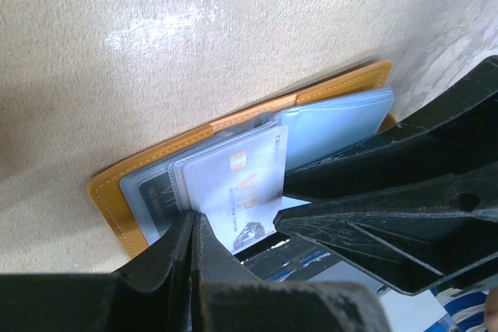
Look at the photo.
Query: am I lined up on the card holder located at (366, 79) to within 4.1 cm
Result: no
Query: What's the left-right separation from the fingertips to the credit card located at (234, 176) in cm? Use a full sentence.
Result: To line the gripper up with the credit card located at (234, 176), it needs to move 2.0 cm to the right.
Query: What's the remaining forward stroke to the card holder located at (366, 79) in cm? Use a full sentence.
Result: Ignoring sideways offset, the card holder located at (366, 79) is ahead of the fingertips along the gripper's pointing direction by 5.5 cm.
Query: How much more must the gripper move forward for its fingers to be level with the credit card located at (234, 176) in cm? Use a full sentence.
Result: The gripper's remaining advance to be level with the credit card located at (234, 176) is 1.4 cm.
